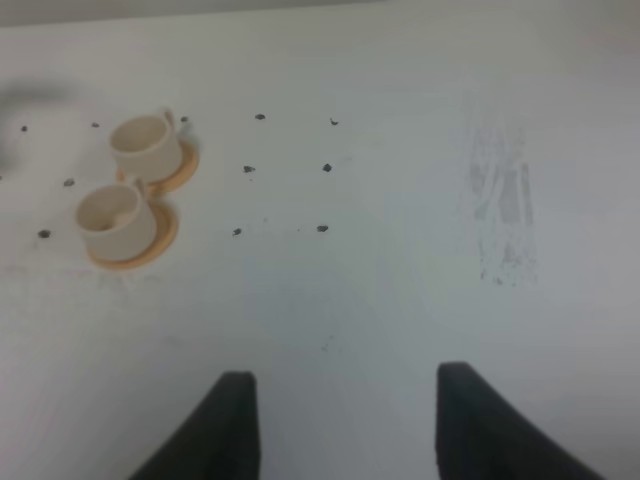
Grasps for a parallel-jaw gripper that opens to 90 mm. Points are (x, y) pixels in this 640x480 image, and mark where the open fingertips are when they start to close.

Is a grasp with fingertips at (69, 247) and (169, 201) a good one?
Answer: Yes

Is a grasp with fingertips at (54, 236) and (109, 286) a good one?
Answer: No

